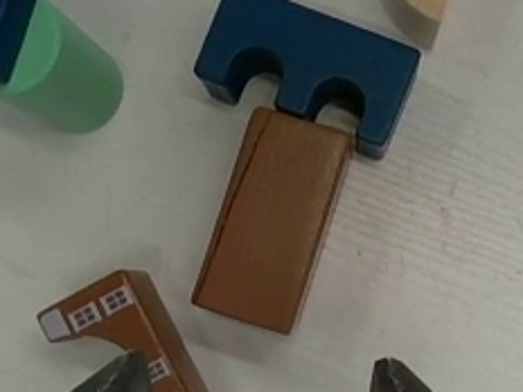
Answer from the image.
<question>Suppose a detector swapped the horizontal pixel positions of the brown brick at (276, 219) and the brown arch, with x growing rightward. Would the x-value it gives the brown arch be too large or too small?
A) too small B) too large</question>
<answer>B</answer>
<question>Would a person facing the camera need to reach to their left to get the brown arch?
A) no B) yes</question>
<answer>A</answer>
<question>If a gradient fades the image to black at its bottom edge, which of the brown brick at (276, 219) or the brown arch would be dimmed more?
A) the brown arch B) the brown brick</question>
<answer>A</answer>
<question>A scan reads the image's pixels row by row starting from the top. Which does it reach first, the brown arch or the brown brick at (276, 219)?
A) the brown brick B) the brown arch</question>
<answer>A</answer>
